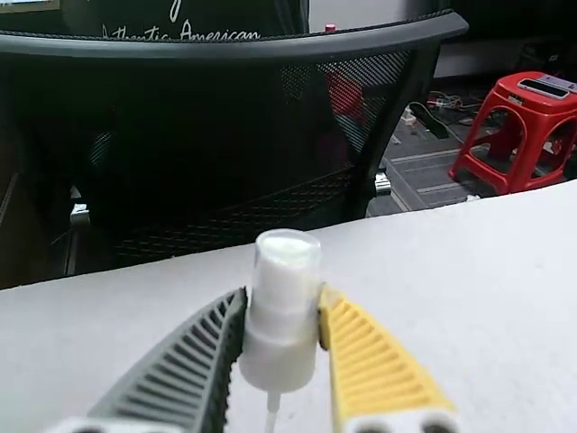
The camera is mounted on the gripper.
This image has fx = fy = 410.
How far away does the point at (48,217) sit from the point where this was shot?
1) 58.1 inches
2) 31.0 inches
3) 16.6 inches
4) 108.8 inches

1

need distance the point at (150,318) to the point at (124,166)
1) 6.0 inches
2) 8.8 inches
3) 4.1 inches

2

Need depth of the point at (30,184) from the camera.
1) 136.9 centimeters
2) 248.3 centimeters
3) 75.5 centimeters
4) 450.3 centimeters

1

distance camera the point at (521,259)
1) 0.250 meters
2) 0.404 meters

2

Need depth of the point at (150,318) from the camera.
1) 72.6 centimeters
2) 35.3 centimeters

2

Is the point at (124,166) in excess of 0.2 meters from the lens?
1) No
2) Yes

2

